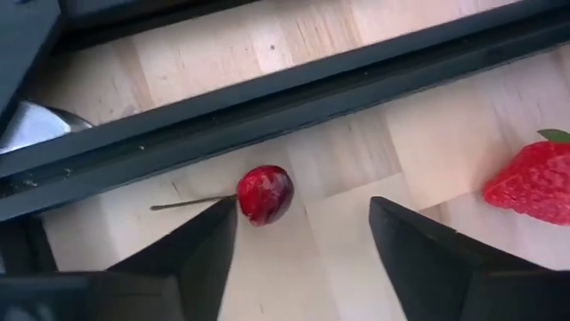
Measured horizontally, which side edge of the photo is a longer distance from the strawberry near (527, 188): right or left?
left
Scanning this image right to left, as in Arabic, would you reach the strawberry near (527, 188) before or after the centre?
before
